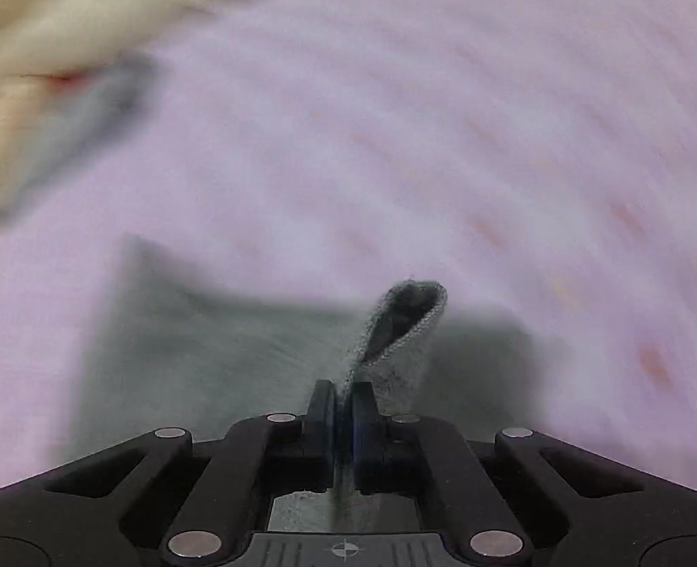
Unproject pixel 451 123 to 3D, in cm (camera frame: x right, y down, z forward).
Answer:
(6.8, -10.6, 32.1)

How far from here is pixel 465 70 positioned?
34.7 cm

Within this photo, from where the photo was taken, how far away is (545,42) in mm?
330

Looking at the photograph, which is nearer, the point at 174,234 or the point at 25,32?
the point at 174,234

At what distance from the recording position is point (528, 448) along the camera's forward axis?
82 millimetres

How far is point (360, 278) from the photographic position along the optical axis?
0.28 m

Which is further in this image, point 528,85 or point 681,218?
point 528,85

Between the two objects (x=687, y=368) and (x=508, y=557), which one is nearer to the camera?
(x=508, y=557)

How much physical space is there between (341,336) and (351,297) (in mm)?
43

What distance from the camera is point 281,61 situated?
0.47 meters

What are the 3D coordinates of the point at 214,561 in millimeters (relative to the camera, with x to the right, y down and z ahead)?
(-16, 34, 54)

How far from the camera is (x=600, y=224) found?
237 millimetres

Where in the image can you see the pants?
[404, 326]

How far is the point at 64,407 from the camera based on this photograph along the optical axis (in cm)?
32.2

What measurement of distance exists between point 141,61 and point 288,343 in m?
0.59

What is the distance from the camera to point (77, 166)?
0.56 m

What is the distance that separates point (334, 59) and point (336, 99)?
0.213 ft

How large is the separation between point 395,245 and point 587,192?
0.11 metres
